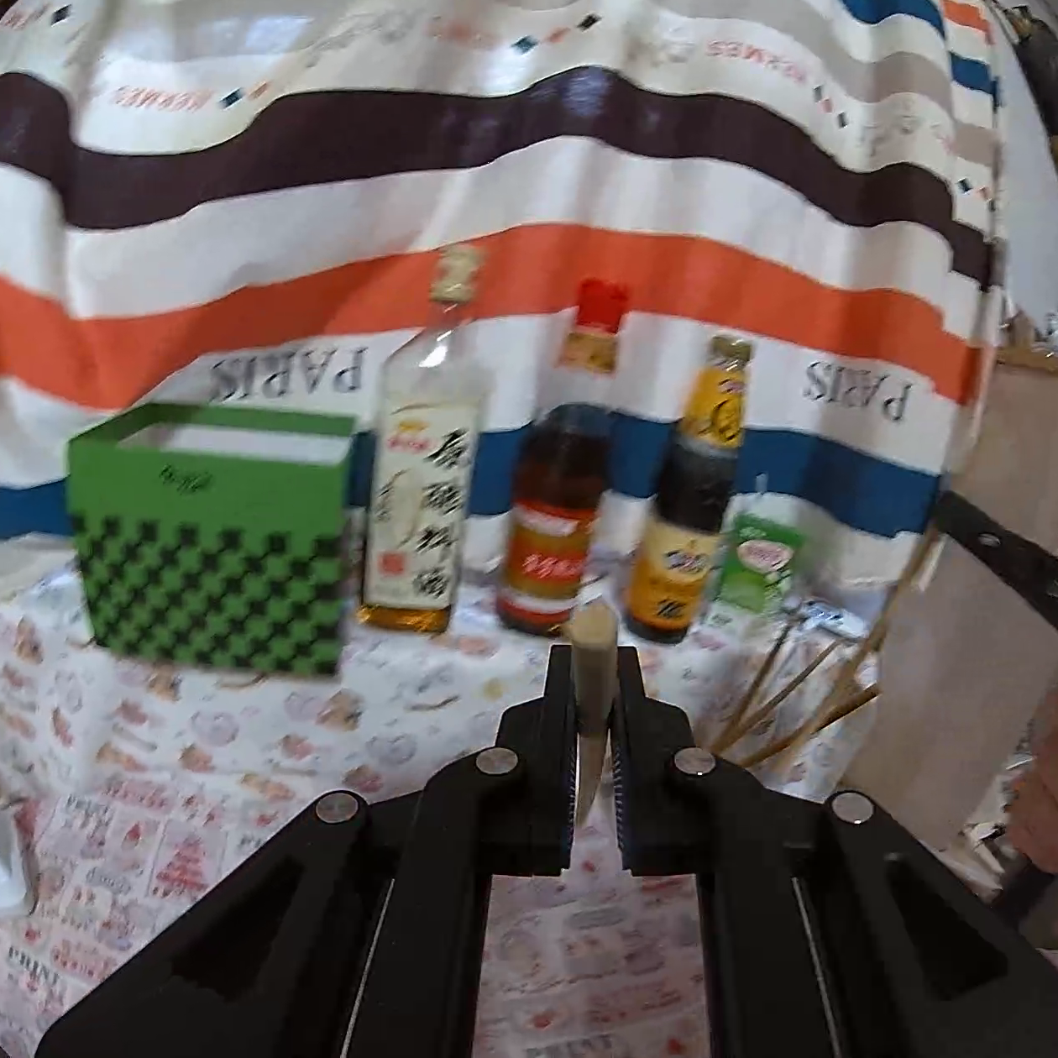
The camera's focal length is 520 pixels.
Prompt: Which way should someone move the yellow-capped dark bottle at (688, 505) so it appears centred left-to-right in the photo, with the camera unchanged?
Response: Left.

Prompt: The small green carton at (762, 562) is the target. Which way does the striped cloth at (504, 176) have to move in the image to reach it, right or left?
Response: Right.

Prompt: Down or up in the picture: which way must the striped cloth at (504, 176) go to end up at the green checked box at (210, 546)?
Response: Down.

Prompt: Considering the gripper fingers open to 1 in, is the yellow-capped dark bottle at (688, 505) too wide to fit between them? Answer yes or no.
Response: Yes.

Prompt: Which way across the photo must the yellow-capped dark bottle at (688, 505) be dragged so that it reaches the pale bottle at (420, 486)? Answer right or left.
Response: Left.

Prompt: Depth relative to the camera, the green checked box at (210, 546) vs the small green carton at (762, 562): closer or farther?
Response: Closer.

